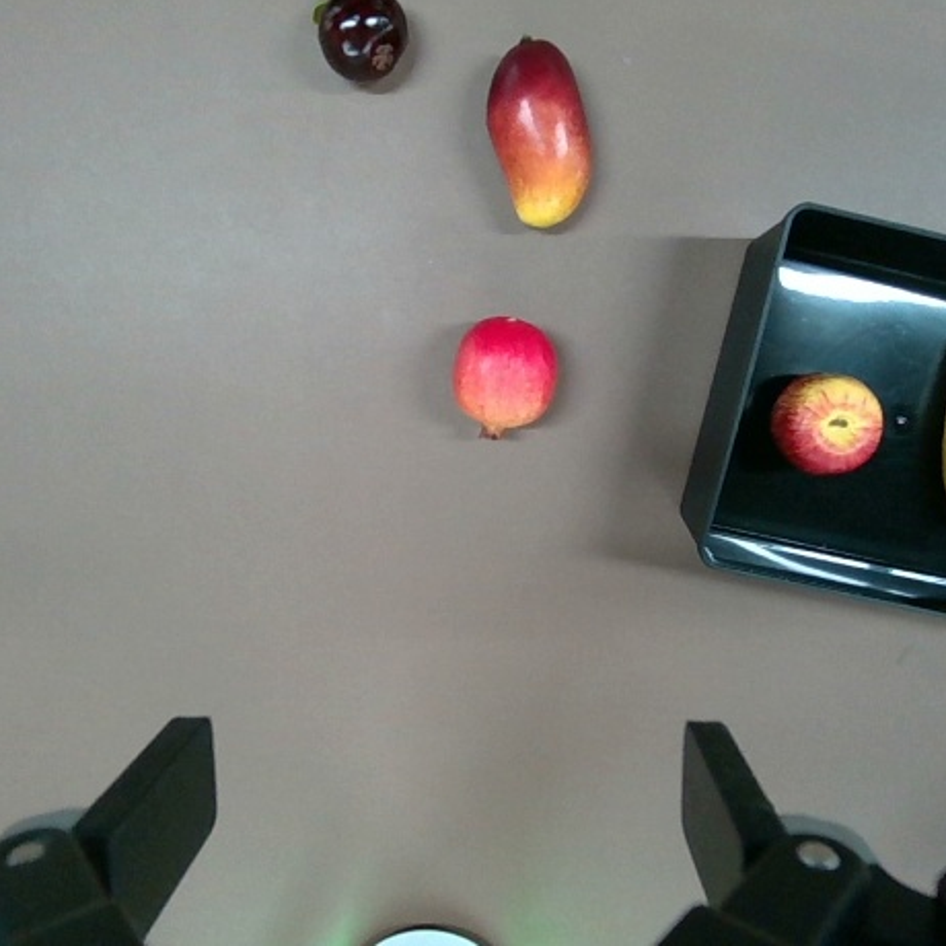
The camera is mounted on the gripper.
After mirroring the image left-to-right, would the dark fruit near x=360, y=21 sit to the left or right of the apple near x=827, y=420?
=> right
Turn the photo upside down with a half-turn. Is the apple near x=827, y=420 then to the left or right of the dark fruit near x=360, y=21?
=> left
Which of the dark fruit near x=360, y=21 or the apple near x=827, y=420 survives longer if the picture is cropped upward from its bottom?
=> the dark fruit
